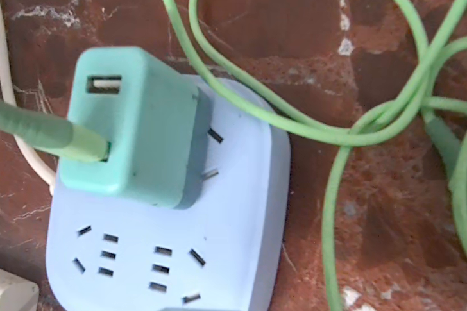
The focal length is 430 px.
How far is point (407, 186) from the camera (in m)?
0.15
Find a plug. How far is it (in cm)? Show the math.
Location: (137, 101)
Endpoints: (125, 197), (151, 55)
Span in pixels = sqrt((151 - 125)^2 + (197 - 55)^2) = 144 px
Physical span: about 3.8 cm
Distance from the camera = focal length * physical span / span in pixels = 430 * 3.8 / 144 = 11.3 cm
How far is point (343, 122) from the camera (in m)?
0.17
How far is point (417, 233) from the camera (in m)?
0.15
